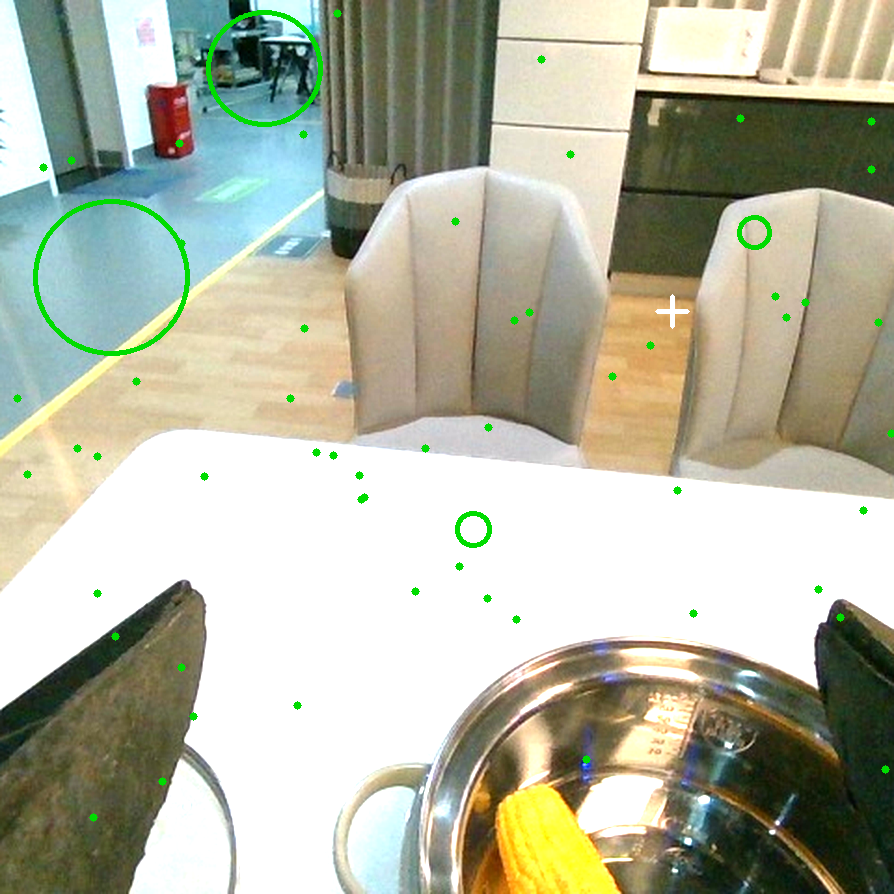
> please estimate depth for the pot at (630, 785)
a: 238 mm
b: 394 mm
b
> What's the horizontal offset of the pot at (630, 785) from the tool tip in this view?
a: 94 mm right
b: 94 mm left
a
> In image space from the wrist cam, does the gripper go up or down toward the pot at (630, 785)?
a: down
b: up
a
